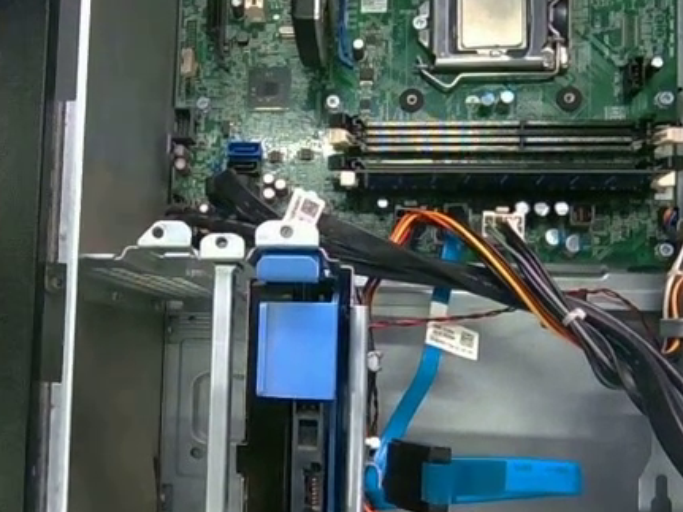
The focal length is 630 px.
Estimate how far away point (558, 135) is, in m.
0.296
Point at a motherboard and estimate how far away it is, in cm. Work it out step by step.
Location: (479, 76)
Endpoints: (176, 101), (679, 101)
Span in the image = 679 - 176 = 503 px
True span ≈ 24.4 cm
Depth = focal length · true span / span in the image = 630 · 24.4 / 503 = 30.6 cm
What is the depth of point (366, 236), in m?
0.243
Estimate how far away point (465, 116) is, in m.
0.307
